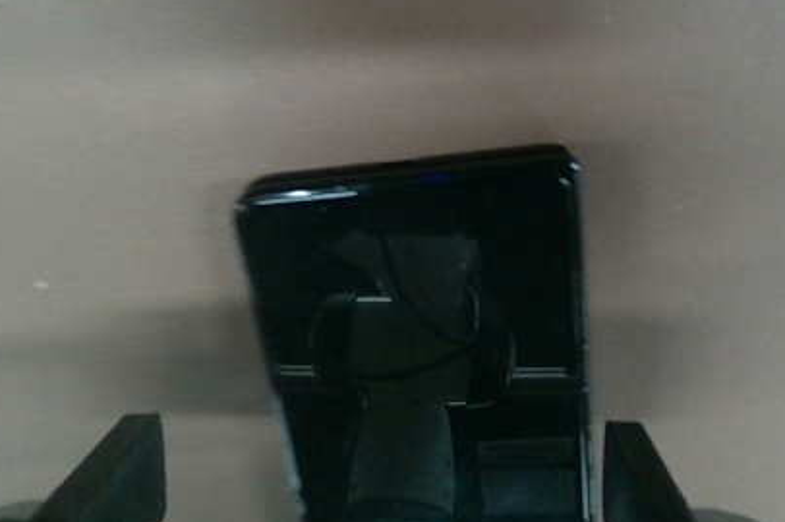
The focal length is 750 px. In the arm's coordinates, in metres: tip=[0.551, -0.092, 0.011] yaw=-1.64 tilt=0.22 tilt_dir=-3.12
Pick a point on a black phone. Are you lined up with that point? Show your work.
Black phone: at (416, 287)
Spot straight below the gripper: (390, 432)
Error right in the picture: about 0.007 m
Error up in the picture: about 0.036 m
Picture right, in the arm's axes = (cos(yaw), sin(yaw)) = (cos(-1.64), sin(-1.64)) = (-0.069, -0.998)
Picture up, in the arm's axes = (-sin(yaw), cos(yaw)) = (0.998, -0.069)
Move = error right * picture right + error up * picture up = 0.007 * (-0.069, -0.998) + 0.036 * (0.998, -0.069) = (0.035, -0.009) m
New position = tip + move = (0.551, -0.092) + (0.035, -0.009) = (0.586, -0.101) m
Distance to move = sqrt(0.035^2 + (-0.009)^2) = 0.036 m
Lined up (within 0.02 m)? 0.036 >= 0.02, so no
